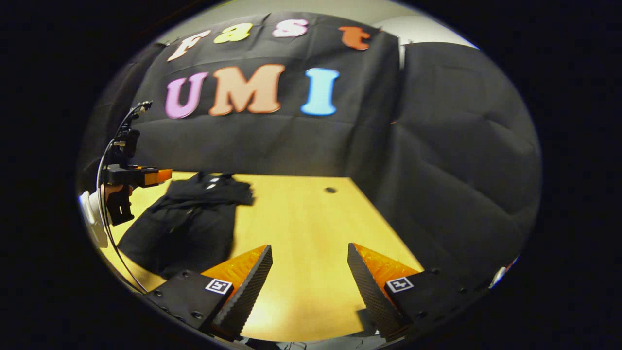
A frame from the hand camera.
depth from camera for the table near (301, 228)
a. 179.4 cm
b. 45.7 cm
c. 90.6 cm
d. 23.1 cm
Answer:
b
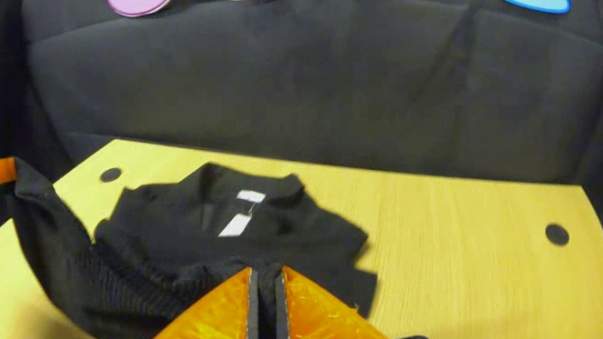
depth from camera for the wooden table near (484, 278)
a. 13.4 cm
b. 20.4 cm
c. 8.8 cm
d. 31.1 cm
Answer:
d
